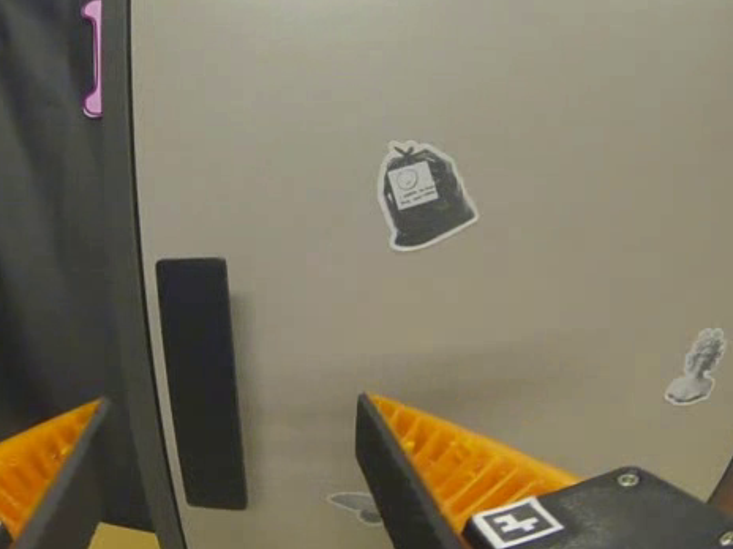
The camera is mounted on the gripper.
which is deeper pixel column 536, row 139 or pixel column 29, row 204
pixel column 29, row 204
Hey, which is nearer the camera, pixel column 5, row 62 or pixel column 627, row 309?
pixel column 627, row 309
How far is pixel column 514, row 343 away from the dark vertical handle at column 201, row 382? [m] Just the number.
0.132
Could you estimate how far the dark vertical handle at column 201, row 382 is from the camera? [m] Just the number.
0.205
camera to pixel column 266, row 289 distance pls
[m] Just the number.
0.210
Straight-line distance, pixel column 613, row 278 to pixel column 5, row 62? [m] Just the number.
1.324
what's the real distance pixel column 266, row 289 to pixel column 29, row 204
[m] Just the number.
0.994
